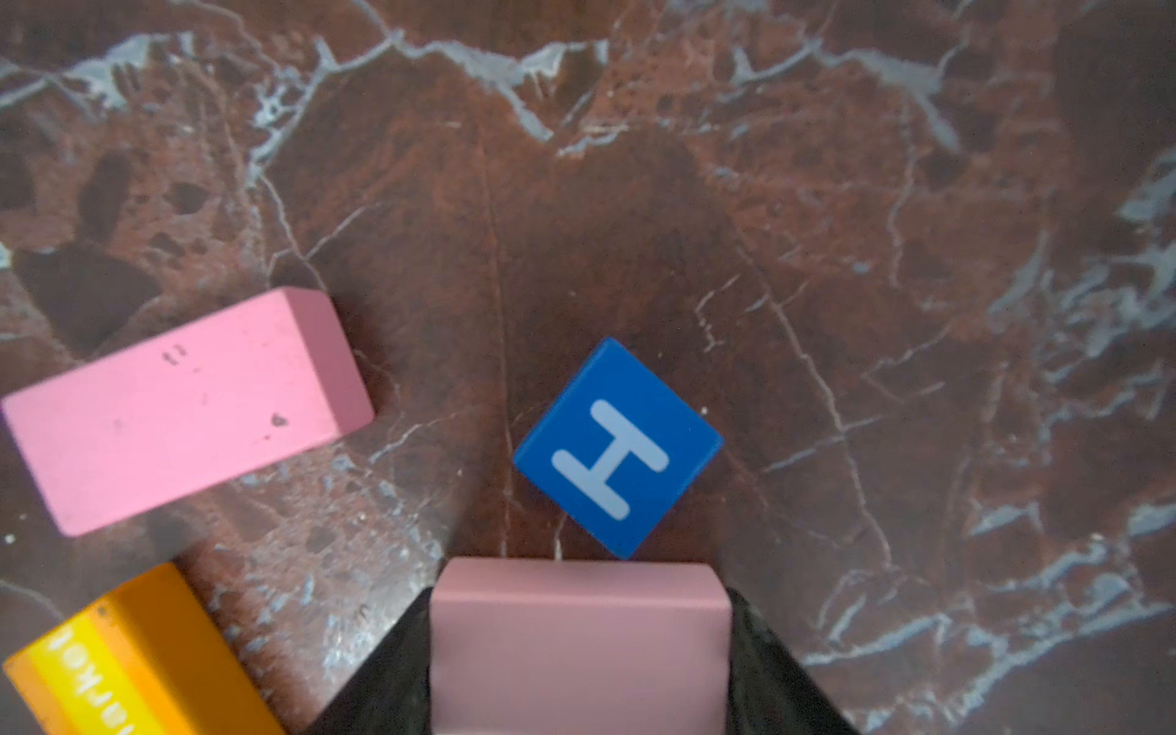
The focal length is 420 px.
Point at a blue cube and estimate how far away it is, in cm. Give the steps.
Location: (618, 448)
Edge pixels: (565, 509), (668, 387)
Apparent size = sqrt((668 - 565)^2 + (509 - 387)^2) = 160 px
Real size ≈ 3.0 cm
Depth = focal length * real size / apparent size = 420 * 3.0 / 160 = 7.9 cm
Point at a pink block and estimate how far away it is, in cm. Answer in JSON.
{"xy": [234, 391], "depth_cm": 8.0}
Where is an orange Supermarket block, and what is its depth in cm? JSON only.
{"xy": [136, 669], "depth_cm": 8.6}
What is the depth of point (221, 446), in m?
0.082
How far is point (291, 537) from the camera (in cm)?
9.8
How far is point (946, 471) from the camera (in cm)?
9.5
